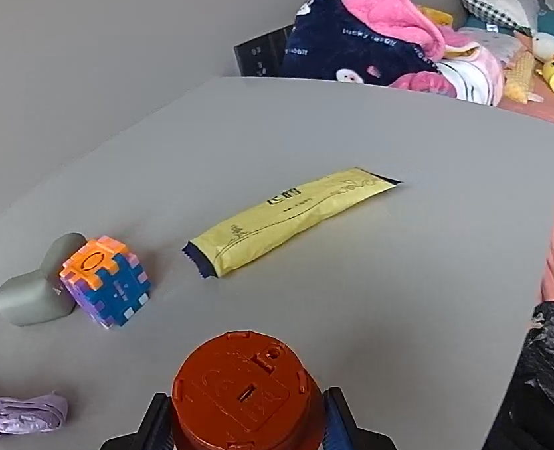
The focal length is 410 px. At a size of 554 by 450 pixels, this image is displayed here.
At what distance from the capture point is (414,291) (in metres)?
0.22

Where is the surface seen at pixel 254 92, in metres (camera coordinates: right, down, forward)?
(-0.027, -0.177, 0.524)

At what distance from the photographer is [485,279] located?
214mm

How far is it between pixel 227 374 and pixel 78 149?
463 millimetres

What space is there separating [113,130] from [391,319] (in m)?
0.45

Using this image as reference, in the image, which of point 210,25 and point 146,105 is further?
point 210,25

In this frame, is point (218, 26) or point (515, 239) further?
point (218, 26)

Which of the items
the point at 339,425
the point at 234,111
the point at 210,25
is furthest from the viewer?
the point at 210,25

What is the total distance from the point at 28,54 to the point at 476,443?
1.748ft

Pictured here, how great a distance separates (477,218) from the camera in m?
0.26

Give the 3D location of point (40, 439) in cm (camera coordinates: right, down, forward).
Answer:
(-13.1, 11.4, 17.5)

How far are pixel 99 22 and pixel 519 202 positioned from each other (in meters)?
0.50

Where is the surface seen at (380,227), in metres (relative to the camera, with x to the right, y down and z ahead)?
(0.067, 0.001, 0.263)

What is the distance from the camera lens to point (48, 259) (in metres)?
0.25

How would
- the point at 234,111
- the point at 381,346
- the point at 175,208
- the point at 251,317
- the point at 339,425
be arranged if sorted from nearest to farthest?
the point at 339,425 → the point at 381,346 → the point at 251,317 → the point at 175,208 → the point at 234,111

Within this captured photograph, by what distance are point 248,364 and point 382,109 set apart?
0.37 metres

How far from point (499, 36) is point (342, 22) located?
1165 mm

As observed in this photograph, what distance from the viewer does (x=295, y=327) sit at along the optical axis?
211mm

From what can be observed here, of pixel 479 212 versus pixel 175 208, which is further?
pixel 175 208

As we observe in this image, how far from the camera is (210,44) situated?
59.4 centimetres

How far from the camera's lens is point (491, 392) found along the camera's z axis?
0.16m

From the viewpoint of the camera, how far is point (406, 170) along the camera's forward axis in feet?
1.02

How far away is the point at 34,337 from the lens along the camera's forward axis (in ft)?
0.79
